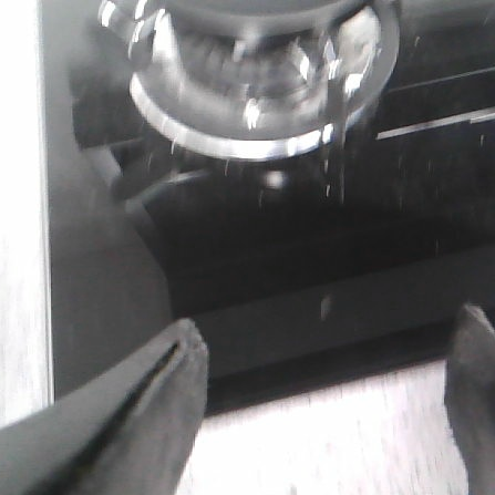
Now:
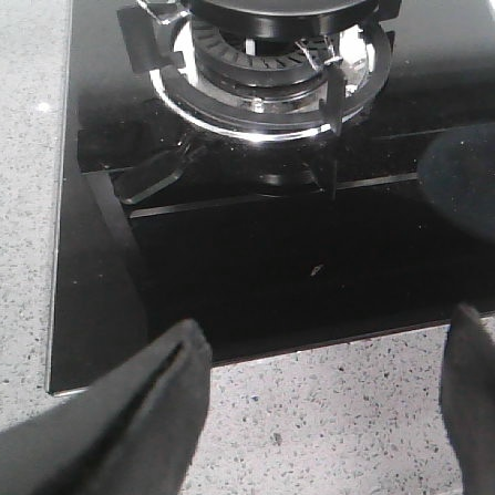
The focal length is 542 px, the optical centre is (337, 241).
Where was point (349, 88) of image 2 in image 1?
[353, 78]
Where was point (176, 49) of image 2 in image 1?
[157, 48]
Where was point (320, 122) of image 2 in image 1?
[322, 123]
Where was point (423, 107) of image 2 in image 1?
[437, 96]
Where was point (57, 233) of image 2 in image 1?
[47, 270]
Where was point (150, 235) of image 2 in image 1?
[145, 267]
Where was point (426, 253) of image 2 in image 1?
[445, 272]
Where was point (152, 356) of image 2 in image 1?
on the gripper
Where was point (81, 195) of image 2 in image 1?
[70, 224]
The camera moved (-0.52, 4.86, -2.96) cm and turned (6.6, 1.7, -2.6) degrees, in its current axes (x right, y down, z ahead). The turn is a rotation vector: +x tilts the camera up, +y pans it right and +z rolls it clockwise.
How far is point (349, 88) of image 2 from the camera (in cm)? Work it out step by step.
In image 1: (353, 78)
Lens distortion: small
Corrected for the turn = (353, 78) rotated by (-6.6, -1.7, 2.6) degrees = (342, 145)
Parallax in y = 145 - 88 = 57 px
Pixels from centre = 145 - 241 = -96 px
Depth = (focal length * move down - pixels from centre * move ahead) / parallax = (542 * 4.86 - (-96) * (-2.96)) / 57 = (2634.12 - 284.16) / 57 = 2349.96 / 57 = 41.2 cm
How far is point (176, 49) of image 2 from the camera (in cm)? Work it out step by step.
In image 1: (157, 48)
Lens distortion: small
Corrected for the turn = (157, 48) rotated by (-6.6, -1.7, 2.6) degrees = (153, 106)
Parallax in y = 106 - 49 = 57 px
Pixels from centre = 106 - 241 = -135 px
Depth = (focal length * move down - pixels from centre * move ahead) / parallax = (542 * 4.86 - (-135) * (-2.96)) / 57 = (2634.12 - 399.6) / 57 = 2234.52 / 57 = 39.2 cm
